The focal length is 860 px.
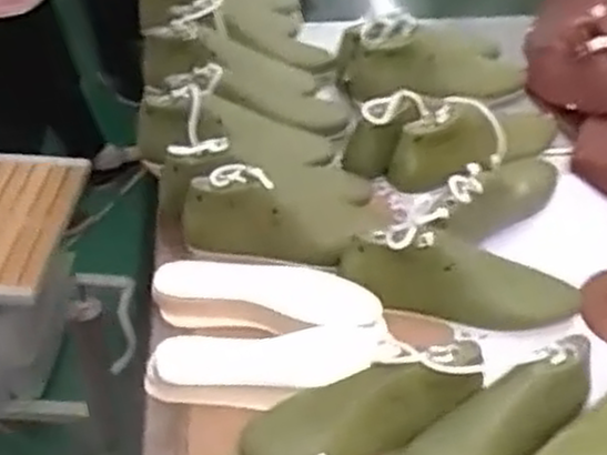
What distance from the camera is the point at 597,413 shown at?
0.797m

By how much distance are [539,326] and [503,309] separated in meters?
0.044

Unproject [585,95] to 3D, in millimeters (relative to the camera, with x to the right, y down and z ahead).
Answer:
(392, -181, 1240)

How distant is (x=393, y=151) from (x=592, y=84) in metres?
0.355

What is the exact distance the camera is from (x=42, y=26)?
201.7cm

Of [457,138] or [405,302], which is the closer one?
[405,302]

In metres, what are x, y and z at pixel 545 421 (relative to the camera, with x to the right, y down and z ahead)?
(0.221, 0.178, 0.791)

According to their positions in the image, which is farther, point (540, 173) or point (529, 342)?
point (540, 173)

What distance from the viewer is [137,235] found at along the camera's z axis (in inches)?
82.46

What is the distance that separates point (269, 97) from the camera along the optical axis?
118.7cm

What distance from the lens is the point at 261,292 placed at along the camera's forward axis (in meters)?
0.927

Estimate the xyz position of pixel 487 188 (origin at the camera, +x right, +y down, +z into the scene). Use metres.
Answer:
(0.212, -0.045, 1.016)

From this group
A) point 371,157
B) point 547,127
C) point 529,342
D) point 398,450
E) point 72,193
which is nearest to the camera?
point 398,450

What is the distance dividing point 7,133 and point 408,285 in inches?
62.95

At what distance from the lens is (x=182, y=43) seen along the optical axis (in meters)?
1.239

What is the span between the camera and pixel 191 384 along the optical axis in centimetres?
84.6

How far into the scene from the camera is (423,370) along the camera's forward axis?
2.664 ft

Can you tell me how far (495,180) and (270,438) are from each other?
1.347 ft

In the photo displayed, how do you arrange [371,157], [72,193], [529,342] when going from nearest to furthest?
1. [529,342]
2. [371,157]
3. [72,193]

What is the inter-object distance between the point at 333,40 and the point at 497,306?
63.5 centimetres

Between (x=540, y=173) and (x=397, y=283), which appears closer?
(x=397, y=283)

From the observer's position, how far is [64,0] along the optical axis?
8.374ft

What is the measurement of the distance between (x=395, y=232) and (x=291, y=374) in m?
0.196
